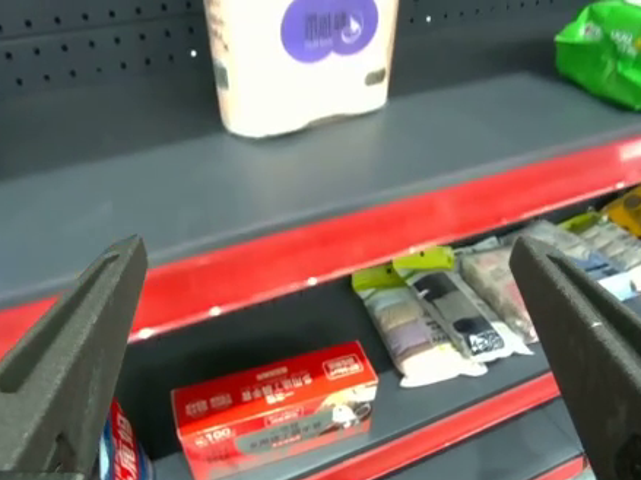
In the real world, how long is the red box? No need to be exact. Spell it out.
twenty-four centimetres

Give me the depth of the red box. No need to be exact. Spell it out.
fifty-five centimetres

